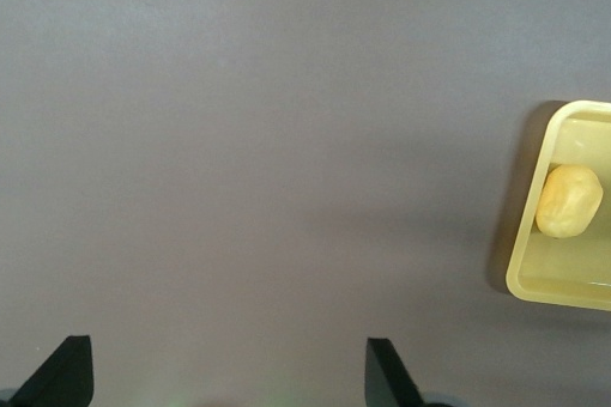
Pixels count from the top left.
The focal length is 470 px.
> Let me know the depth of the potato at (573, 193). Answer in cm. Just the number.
53.9
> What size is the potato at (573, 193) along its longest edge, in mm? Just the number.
89
